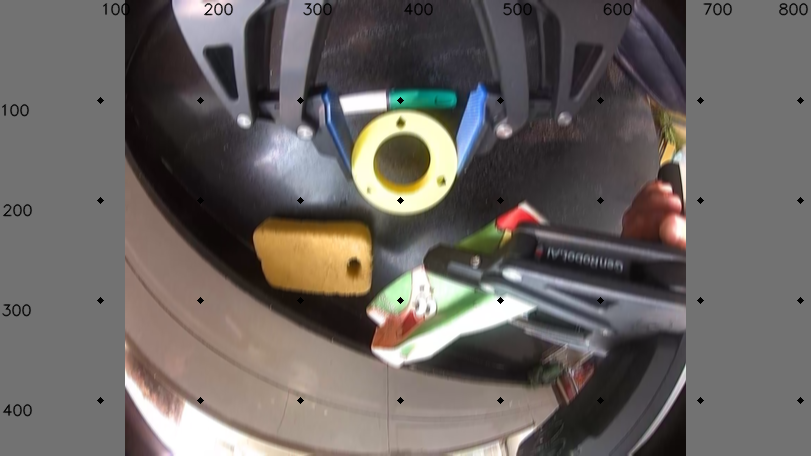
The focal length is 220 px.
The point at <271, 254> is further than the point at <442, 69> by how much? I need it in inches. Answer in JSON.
{"value_in": 1.3}
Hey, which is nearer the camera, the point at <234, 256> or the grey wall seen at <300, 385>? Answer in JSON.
{"value": "grey wall seen at <300, 385>"}
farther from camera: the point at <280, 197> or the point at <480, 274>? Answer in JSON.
{"value": "point at <280, 197>"}
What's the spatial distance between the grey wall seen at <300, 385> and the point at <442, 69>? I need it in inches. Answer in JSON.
{"value_in": 11.3}
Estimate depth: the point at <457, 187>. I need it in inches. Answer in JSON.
{"value_in": 6.7}
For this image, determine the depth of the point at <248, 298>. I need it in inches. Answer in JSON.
{"value_in": 6.5}
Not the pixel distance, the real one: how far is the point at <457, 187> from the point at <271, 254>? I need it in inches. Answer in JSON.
{"value_in": 6.6}
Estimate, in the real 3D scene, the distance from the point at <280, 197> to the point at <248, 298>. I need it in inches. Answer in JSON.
{"value_in": 4.3}
